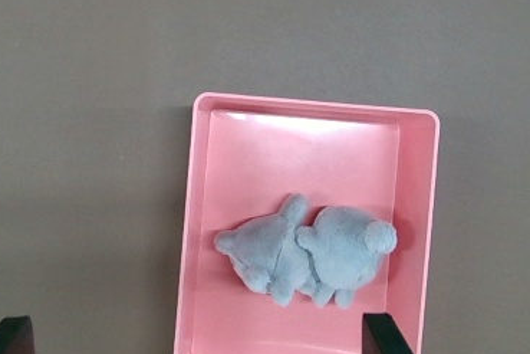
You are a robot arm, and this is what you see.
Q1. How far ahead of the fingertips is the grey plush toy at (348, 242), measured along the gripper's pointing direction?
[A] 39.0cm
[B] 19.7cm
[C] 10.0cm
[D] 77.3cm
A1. [A] 39.0cm

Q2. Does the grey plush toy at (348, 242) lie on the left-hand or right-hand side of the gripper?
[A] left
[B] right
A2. [B] right

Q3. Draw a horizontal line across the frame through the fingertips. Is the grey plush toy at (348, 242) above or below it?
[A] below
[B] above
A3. [B] above

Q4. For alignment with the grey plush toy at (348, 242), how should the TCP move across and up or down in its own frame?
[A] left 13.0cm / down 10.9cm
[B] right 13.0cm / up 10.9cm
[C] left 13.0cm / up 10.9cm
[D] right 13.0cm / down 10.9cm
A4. [D] right 13.0cm / down 10.9cm

